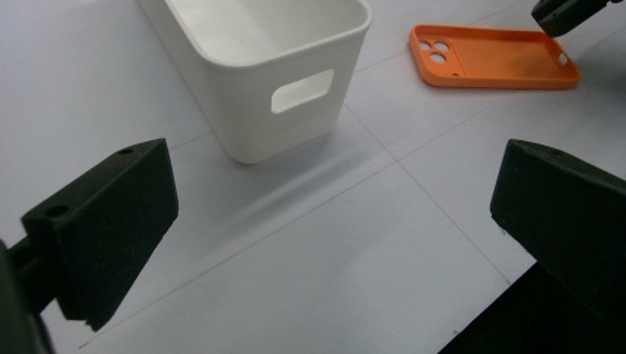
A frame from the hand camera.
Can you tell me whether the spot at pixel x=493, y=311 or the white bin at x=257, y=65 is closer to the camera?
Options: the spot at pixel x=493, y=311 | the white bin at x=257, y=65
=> the white bin at x=257, y=65
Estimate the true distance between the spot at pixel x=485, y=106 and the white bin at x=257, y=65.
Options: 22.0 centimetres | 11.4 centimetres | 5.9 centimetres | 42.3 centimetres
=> 22.0 centimetres
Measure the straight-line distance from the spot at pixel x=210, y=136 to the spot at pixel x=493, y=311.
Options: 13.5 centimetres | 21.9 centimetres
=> 21.9 centimetres
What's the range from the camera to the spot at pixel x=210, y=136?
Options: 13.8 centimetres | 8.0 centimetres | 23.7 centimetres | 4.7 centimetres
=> 23.7 centimetres
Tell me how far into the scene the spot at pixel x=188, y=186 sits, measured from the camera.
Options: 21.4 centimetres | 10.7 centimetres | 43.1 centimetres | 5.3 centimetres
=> 21.4 centimetres
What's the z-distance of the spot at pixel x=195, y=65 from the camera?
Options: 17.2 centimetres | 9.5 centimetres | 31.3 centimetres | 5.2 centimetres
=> 17.2 centimetres
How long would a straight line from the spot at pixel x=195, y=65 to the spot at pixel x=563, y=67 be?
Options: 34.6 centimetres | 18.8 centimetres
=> 34.6 centimetres
